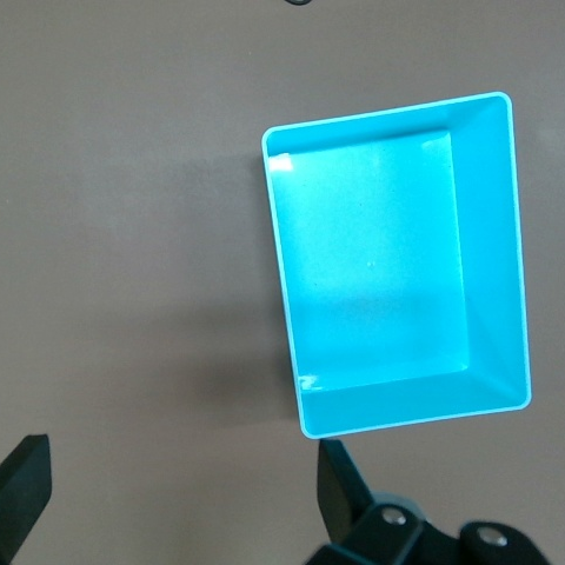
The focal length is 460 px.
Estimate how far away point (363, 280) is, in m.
0.552
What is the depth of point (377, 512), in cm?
10.6
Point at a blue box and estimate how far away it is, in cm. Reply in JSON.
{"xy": [494, 247], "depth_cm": 48.0}
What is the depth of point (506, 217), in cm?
45.6
